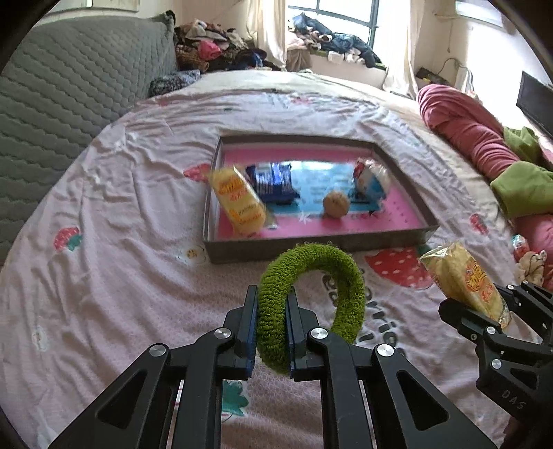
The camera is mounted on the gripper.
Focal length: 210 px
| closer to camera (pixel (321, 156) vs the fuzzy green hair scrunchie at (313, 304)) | fuzzy green hair scrunchie at (313, 304) |
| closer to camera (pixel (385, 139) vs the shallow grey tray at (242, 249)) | shallow grey tray at (242, 249) |
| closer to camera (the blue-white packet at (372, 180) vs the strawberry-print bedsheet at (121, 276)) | strawberry-print bedsheet |
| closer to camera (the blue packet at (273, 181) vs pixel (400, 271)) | pixel (400, 271) |
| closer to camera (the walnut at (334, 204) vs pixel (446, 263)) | pixel (446, 263) |
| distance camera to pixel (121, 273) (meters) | 0.191 |
